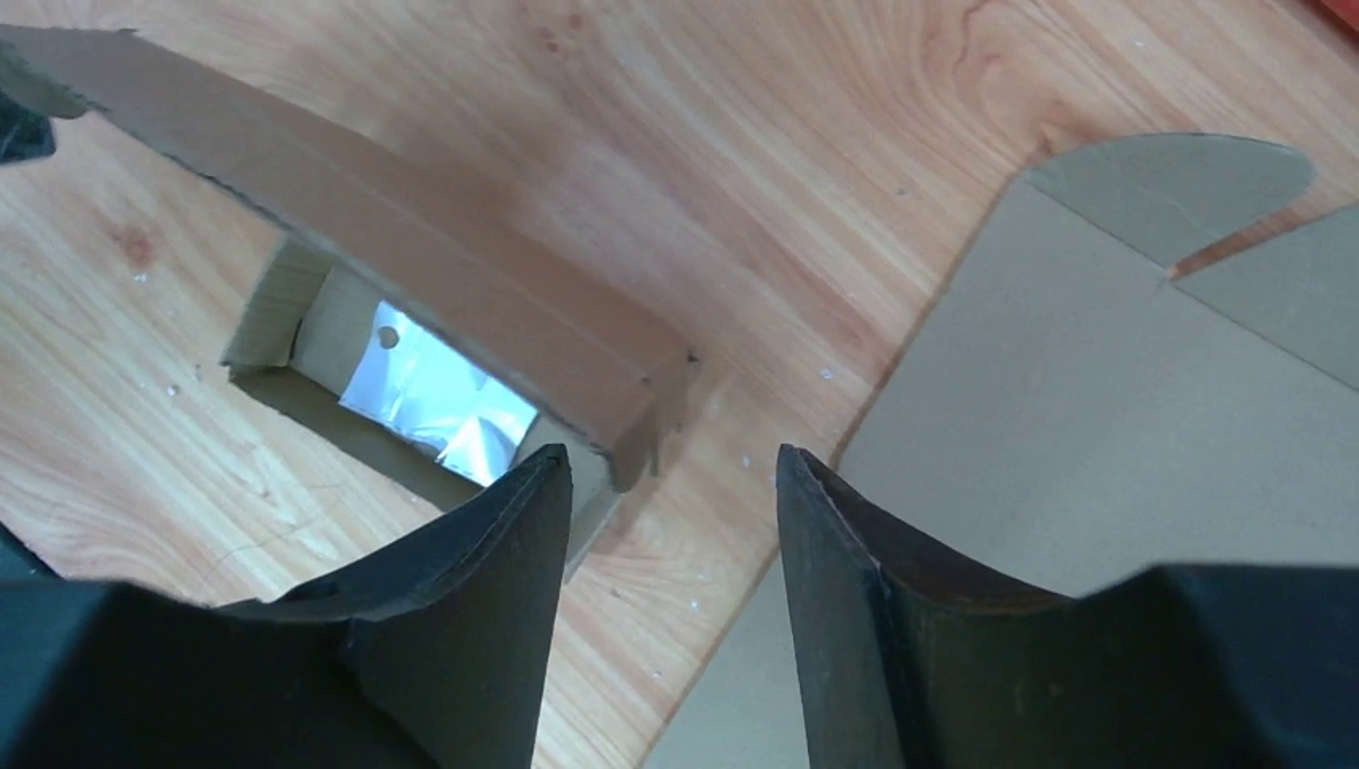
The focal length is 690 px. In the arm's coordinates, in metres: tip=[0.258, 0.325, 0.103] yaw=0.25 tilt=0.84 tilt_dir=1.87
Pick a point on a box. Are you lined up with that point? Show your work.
Box: at (388, 231)
Going straight down, the gripper lands at: (645, 463)
Offset right in the image ~ -0.048 m
Offset up in the image ~ 0.048 m
Image right, in the arm's axes = (cos(yaw), sin(yaw)) = (cos(0.25), sin(0.25)) = (0.969, 0.247)
Image up, in the arm's axes = (-sin(yaw), cos(yaw)) = (-0.247, 0.969)
Move = offset right * image right + offset up * image up = -0.048 * (0.969, 0.247) + 0.048 * (-0.247, 0.969) = (-0.058, 0.035) m
Target = tip + move = (0.258, 0.325) + (-0.058, 0.035) = (0.200, 0.360) m
Length of the move = sqrt((-0.058)**2 + 0.035**2) = 0.068 m
Lined up (within 0.02 m)? 0.068 >= 0.02, so no
